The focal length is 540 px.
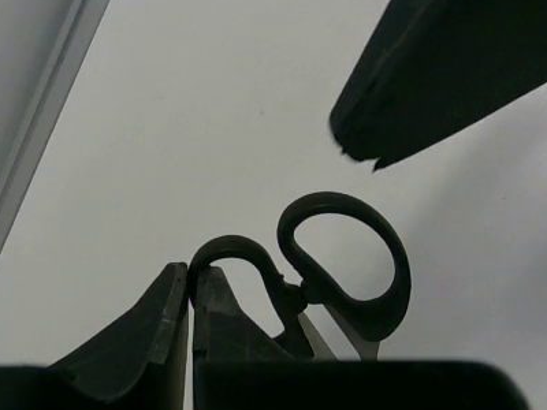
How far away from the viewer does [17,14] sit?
1.579 feet

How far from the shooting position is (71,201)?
0.498 metres

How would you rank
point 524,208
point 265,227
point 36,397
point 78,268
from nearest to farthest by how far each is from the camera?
point 36,397 < point 524,208 < point 265,227 < point 78,268

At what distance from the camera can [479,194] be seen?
1.220ft

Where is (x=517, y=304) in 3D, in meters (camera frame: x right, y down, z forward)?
(0.159, 0.065, 0.367)

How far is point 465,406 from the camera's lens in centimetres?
3.4

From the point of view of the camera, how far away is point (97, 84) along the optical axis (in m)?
0.479

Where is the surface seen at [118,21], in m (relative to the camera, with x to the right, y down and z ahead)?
(-0.139, -0.164, 0.467)

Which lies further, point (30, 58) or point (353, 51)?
point (30, 58)

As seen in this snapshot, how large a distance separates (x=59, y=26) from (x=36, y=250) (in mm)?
226

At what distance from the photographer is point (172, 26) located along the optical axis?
447 mm

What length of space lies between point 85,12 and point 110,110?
0.103 metres

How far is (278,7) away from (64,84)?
22.9 centimetres

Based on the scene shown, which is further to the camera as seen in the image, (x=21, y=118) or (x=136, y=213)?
(x=21, y=118)

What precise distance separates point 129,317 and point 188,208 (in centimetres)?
35.5

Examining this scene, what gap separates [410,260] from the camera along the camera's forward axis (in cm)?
39.0

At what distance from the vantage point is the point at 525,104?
14.18 inches

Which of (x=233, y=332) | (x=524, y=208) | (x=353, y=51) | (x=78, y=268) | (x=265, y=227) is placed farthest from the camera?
(x=78, y=268)

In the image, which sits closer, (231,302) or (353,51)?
(231,302)

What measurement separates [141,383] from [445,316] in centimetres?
34.9

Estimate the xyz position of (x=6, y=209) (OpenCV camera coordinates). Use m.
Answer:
(-0.288, 0.005, 0.547)

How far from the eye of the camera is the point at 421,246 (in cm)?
38.7

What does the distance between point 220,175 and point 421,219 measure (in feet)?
0.524
